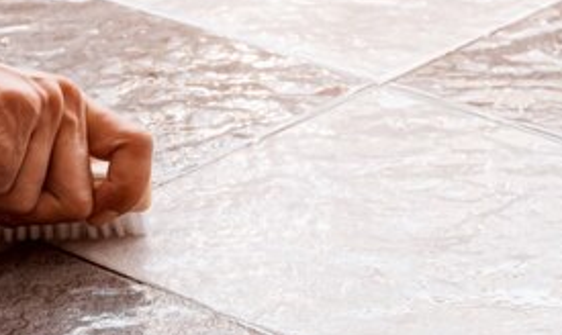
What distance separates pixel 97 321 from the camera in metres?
1.34

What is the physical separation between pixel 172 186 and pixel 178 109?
0.15 meters

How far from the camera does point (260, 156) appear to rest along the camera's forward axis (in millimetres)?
1580

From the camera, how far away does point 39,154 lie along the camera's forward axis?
4.63ft

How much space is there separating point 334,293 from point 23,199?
0.23 meters

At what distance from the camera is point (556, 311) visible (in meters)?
1.36

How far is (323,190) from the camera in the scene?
152cm

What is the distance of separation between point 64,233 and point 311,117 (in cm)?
28

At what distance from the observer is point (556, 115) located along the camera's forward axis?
5.45ft

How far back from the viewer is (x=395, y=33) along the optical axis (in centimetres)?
183

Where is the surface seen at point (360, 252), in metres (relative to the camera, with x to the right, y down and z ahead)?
(0.06, 0.06, 1.43)

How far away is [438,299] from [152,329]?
19 centimetres

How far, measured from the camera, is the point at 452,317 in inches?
53.1

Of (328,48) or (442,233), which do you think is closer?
(442,233)

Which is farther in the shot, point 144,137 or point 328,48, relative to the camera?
point 328,48

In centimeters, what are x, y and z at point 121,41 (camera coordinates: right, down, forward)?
(-14, -11, 180)

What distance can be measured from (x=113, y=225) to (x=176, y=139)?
0.57ft

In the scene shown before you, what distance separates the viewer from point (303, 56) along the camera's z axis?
1.78 metres

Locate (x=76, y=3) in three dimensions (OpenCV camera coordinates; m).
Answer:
(-0.19, -0.15, 1.88)

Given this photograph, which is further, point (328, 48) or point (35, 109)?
point (328, 48)

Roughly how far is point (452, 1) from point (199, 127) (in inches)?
14.7
